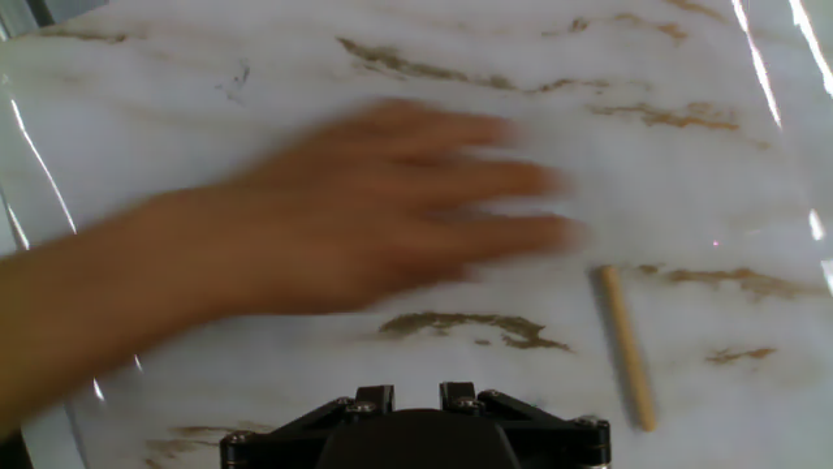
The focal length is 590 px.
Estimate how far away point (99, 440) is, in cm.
32.0
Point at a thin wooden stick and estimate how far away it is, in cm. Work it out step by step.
Pixel: (626, 340)
Endpoints: (606, 265), (650, 430)
Apparent span = sqrt((650 - 606)**2 + (430 - 265)**2) = 171 px
True span ~ 10.3 cm
Distance = focal length * true span / apparent span = 590 * 10.3 / 171 = 35.5 cm
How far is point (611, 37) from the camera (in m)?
0.326
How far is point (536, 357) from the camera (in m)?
0.341
